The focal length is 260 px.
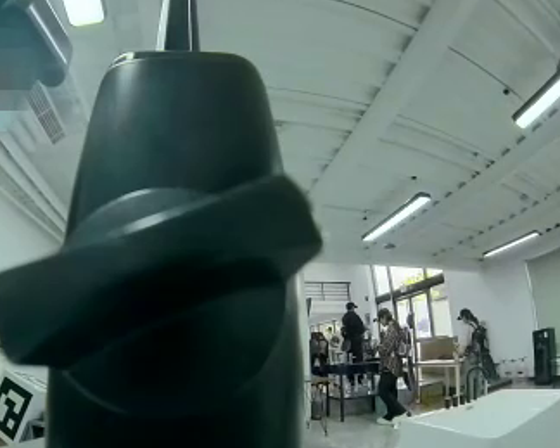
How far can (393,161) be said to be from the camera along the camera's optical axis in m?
2.780

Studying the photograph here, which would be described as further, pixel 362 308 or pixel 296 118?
pixel 362 308

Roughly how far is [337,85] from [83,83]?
5.579ft

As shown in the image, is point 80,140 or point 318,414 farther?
point 318,414

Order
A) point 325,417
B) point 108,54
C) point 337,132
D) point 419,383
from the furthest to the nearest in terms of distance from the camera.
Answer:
point 419,383
point 325,417
point 337,132
point 108,54

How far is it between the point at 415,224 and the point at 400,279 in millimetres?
1693

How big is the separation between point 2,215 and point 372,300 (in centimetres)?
550.6

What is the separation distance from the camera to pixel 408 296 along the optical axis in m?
5.023

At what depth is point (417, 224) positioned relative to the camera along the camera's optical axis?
12.710ft

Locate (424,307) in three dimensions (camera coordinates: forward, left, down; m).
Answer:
(4.831, -2.772, 1.384)

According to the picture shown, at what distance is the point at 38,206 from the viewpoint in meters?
1.828

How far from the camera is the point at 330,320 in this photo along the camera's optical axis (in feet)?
14.176

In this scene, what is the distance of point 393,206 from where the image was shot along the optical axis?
3603 mm

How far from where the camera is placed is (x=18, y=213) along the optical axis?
179.9 cm

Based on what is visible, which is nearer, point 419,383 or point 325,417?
point 325,417

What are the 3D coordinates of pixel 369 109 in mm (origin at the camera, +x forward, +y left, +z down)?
(2146, -715, -888)

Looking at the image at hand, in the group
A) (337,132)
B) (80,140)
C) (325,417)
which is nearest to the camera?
(80,140)

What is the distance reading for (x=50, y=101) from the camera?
1302mm

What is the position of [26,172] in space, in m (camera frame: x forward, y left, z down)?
(1.539, 1.987, -0.582)

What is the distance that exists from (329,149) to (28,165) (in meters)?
2.622

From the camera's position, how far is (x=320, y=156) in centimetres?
260.6

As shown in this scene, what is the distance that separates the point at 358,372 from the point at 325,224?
2.307 meters

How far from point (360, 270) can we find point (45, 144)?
16.716 ft
